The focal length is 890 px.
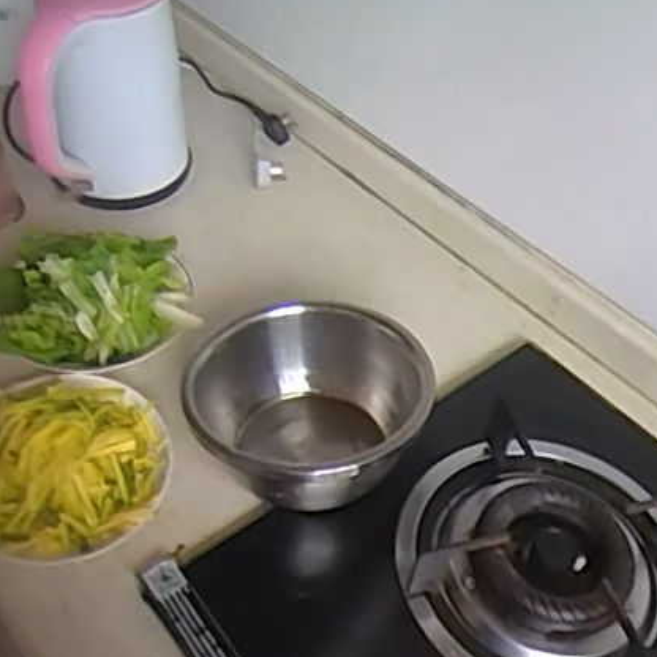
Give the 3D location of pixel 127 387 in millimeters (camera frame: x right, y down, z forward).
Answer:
(-180, 53, 789)

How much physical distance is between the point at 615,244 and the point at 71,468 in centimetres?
143.4

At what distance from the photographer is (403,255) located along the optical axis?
995mm

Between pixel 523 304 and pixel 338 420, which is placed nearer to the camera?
pixel 338 420

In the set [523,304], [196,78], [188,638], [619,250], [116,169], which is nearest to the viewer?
[188,638]

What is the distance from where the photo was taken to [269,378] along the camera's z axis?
0.81 m

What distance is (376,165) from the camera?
1048 millimetres

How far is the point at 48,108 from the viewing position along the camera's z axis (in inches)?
40.31

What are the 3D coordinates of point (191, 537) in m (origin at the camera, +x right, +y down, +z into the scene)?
(-0.112, 0.171, 0.724)

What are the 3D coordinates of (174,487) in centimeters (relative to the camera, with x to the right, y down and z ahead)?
(-13.1, 13.5, 75.3)

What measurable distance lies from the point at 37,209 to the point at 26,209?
0.047ft

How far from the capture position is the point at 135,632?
65.7 cm

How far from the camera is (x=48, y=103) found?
3.349 ft

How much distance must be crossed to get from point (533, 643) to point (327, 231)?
1.682ft

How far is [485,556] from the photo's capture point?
2.246 ft

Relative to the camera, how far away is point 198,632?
0.65 metres

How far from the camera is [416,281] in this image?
3.200 feet

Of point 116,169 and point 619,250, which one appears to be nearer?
point 116,169

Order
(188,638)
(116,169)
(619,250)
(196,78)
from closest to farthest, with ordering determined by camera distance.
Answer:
(188,638) < (116,169) < (196,78) < (619,250)

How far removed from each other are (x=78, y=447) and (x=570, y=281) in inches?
19.60

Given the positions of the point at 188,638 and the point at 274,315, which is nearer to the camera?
the point at 188,638

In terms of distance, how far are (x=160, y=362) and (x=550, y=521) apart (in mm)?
362

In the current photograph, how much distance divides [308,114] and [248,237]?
0.21 m
